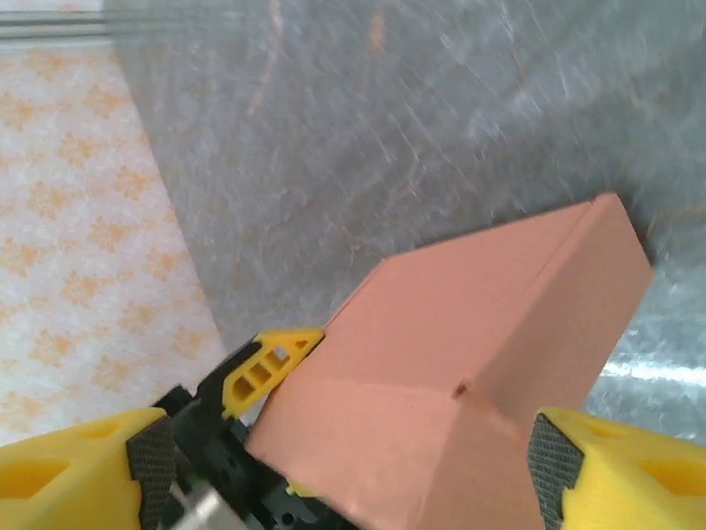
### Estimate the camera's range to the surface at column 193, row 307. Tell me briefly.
About 79.0 cm.

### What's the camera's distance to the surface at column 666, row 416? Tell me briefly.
It's about 20.3 cm away.

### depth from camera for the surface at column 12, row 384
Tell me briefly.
It's roughly 64.4 cm from the lens.

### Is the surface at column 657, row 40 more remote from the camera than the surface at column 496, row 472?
Yes.

